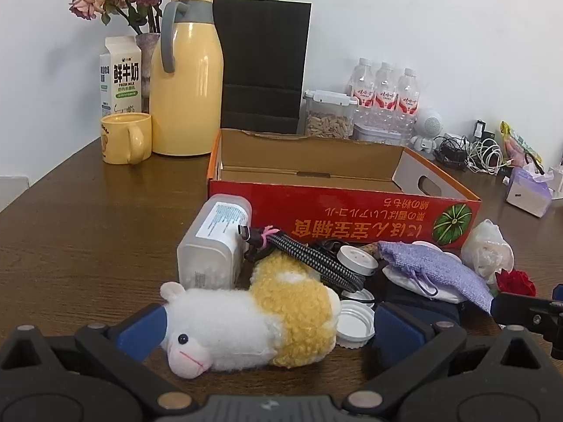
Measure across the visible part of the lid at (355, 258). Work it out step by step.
Real size ≈ 3.8 cm
Edge pixels: (340, 248), (374, 271)
Size in the image = √((374 − 340)² + (271 − 248)²) = 41 px
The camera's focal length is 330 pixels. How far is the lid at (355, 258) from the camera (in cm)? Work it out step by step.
Depth = focal length × real size / size in the image = 330 × 3.8 / 41 = 30.6 cm
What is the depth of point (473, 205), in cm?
34.8
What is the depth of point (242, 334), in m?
0.182
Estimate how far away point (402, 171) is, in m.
0.541
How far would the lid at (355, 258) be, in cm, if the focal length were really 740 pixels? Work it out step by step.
Depth = focal length × real size / size in the image = 740 × 3.8 / 41 = 68.6 cm
